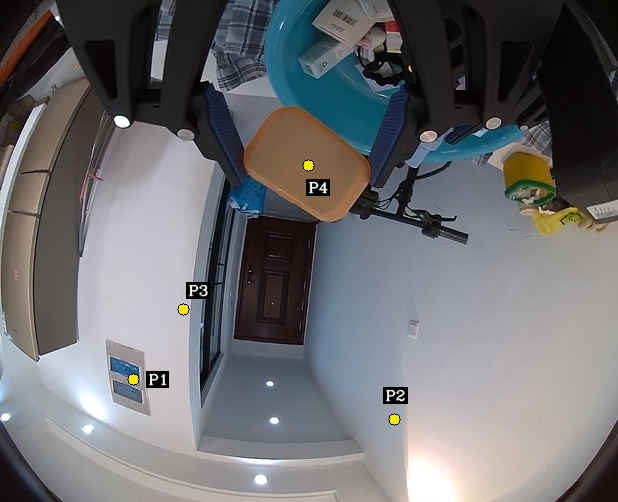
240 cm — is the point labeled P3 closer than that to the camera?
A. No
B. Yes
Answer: B
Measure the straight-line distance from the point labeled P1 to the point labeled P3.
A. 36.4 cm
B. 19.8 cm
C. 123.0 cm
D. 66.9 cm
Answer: D
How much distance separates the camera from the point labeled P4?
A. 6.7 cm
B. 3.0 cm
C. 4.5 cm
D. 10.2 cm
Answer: D
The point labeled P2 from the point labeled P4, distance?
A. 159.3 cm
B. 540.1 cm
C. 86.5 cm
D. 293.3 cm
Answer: A
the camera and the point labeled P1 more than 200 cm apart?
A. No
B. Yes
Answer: A
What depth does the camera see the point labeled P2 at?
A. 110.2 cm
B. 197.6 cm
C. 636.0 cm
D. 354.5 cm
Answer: A
